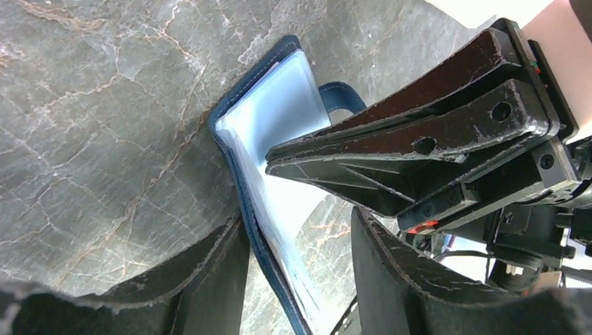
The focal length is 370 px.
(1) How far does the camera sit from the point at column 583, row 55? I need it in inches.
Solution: 5.5 in.
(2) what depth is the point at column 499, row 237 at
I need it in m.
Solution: 0.411 m.
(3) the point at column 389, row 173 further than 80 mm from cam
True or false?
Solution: True.
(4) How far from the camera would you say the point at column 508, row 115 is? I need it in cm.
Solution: 14.3 cm.
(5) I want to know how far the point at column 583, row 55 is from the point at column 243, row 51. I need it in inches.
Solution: 5.7 in.
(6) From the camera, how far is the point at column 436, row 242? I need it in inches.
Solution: 19.6 in.
